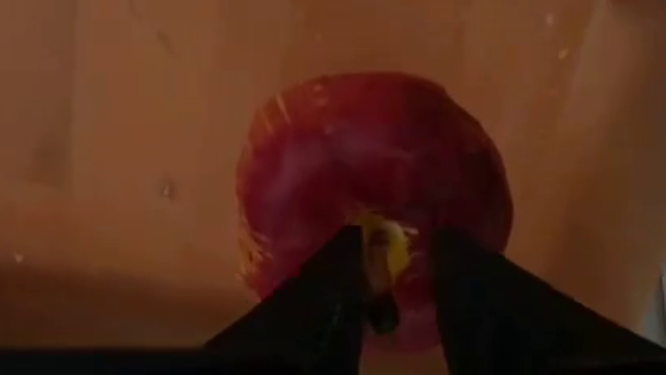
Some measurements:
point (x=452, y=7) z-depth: 17.8 centimetres
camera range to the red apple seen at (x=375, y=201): 12.1 centimetres
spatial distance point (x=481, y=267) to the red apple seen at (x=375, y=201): 4.3 centimetres
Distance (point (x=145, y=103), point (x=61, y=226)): 6.4 centimetres
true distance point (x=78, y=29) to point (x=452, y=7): 13.1 centimetres
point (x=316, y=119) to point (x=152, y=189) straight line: 11.0 centimetres
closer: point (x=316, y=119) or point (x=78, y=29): point (x=316, y=119)
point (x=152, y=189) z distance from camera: 20.7 centimetres
